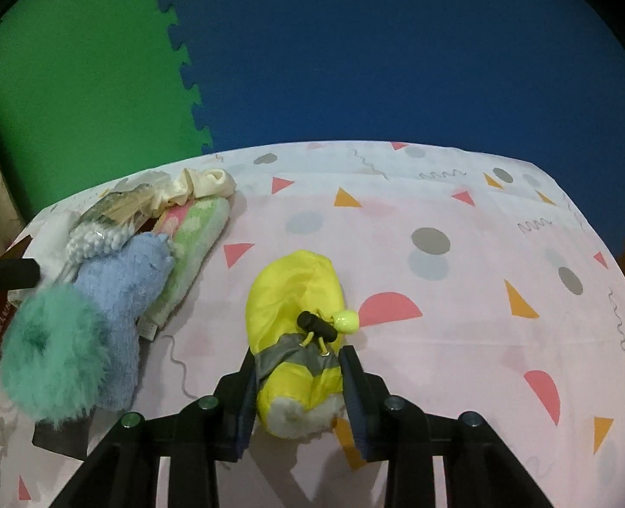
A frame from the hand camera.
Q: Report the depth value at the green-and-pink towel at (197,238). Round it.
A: 7 in
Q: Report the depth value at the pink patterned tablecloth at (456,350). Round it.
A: 5 in
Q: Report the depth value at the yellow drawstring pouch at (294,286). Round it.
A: 4 in
